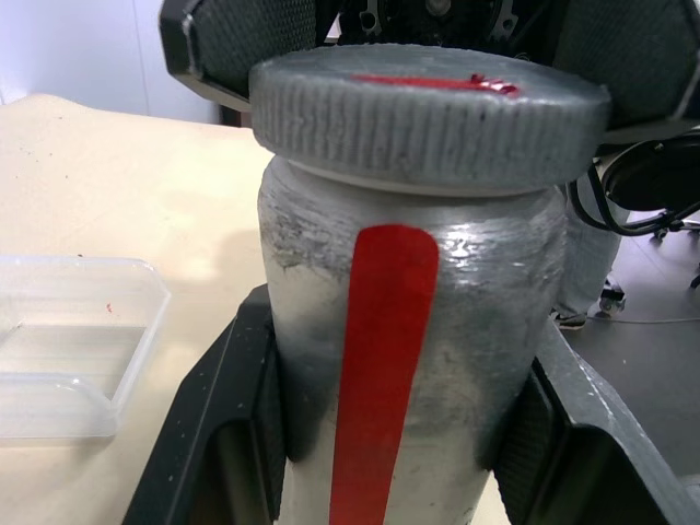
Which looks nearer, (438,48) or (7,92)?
(438,48)

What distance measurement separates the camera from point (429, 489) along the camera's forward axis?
0.227 ft

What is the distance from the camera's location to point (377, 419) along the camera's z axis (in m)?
0.06

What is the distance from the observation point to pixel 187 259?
1.152 ft

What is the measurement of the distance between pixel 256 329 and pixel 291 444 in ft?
0.07

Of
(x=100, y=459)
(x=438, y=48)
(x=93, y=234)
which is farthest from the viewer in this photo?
(x=93, y=234)

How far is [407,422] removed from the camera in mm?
61

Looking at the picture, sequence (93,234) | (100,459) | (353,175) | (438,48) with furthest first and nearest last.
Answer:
(93,234) > (100,459) > (438,48) > (353,175)

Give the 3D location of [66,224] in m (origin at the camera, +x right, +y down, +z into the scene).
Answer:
(-0.263, -0.037, 0.396)

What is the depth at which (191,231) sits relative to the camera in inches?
15.62

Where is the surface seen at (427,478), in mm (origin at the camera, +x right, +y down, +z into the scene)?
(12, 34, 68)

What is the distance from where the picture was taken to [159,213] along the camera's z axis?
42.5 cm

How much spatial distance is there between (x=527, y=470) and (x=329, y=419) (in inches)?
1.22

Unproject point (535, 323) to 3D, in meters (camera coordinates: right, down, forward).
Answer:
(0.026, 0.008, 0.060)

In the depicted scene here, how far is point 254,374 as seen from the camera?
64 millimetres

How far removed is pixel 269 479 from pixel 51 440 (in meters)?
0.20

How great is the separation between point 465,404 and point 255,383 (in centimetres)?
3.0

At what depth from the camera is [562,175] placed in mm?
54

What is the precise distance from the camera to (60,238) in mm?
373

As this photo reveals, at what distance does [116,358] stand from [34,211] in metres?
0.26

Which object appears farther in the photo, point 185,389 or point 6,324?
point 6,324

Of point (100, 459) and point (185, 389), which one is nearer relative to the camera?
point (185, 389)
